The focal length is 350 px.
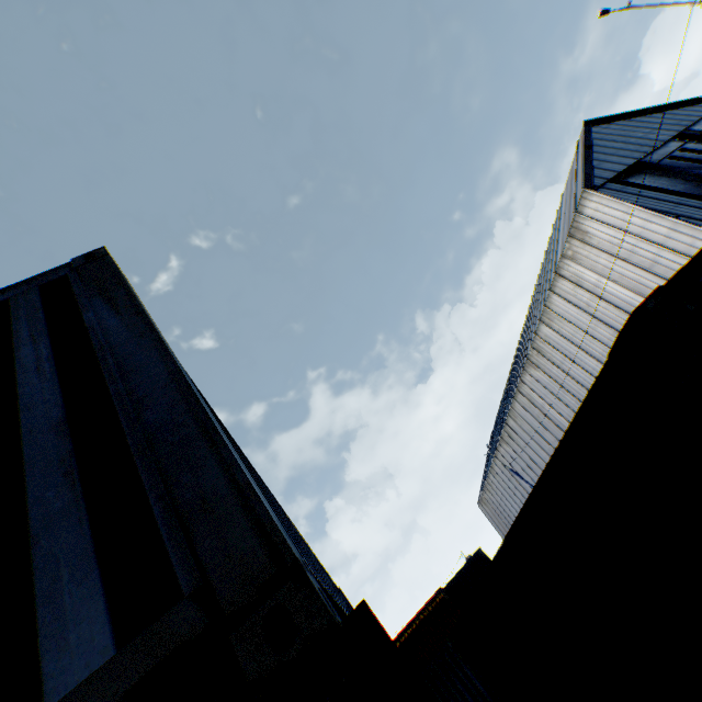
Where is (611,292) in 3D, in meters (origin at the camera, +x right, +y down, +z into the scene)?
(15.75, -3.55, 21.22)

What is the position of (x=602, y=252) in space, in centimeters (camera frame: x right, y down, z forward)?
(1488, -580, 2075)

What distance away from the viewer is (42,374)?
176 centimetres

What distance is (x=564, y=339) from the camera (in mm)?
25938

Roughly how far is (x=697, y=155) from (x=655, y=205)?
7.64m

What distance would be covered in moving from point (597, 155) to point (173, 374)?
31624 mm

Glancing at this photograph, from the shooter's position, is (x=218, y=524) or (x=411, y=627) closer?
(x=218, y=524)

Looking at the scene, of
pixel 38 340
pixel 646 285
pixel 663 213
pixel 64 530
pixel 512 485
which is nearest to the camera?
pixel 64 530

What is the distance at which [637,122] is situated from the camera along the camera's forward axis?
89.9ft

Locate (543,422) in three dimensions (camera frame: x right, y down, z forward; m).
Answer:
(17.52, 6.54, 31.94)

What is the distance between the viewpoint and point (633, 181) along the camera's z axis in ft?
71.6

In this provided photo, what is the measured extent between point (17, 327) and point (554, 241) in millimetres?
34582

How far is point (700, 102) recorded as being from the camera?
28.3m

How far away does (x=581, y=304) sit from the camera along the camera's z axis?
23.4 m

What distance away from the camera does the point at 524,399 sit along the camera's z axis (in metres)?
33.1

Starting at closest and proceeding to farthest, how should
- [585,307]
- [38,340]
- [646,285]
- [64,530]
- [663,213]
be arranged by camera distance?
1. [64,530]
2. [38,340]
3. [663,213]
4. [646,285]
5. [585,307]

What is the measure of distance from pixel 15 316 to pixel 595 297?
88.5ft

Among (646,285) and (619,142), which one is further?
(619,142)

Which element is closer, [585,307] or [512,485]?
[585,307]

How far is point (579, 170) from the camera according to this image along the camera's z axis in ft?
77.6

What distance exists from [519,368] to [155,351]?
38.0 meters

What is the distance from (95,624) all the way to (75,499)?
0.45 meters

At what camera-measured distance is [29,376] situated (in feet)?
5.79
